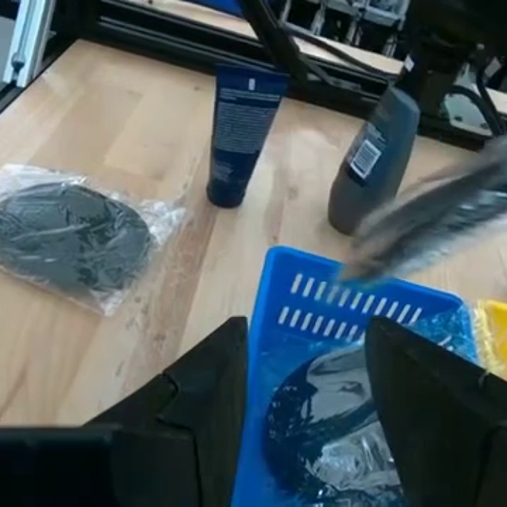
How far ahead along the tool axis is the dark blue tube near [251, 89] from the TCP?
A) 42.4 cm B) 9.4 cm C) 90.0 cm D) 20.0 cm
D

Based on the wrist camera, what up or down move of the end effector aligns it with the dark blue tube near [251, 89]?
A) down 5.2 cm B) up 5.2 cm
B

Tell me whether the dark blue tube near [251, 89] is left or right of the end effector.
A) left B) right
A

